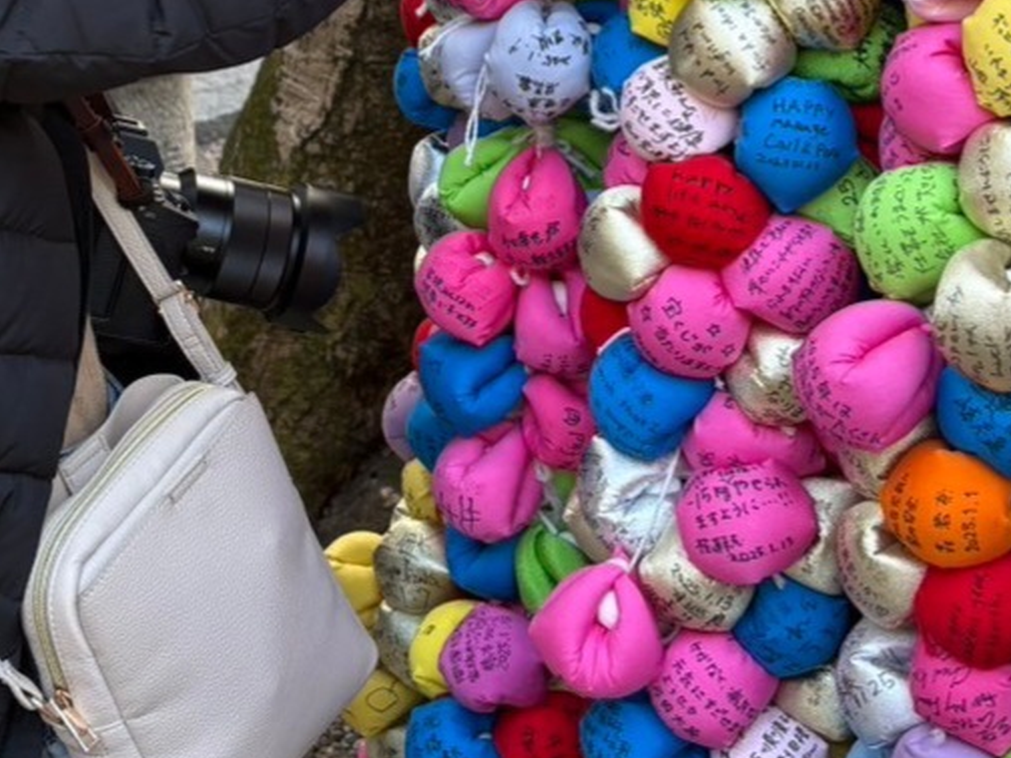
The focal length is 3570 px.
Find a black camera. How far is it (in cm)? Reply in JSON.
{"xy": [217, 247], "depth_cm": 177.4}
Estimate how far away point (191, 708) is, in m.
1.62
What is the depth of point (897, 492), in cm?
153.6
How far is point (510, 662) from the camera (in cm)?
173.9
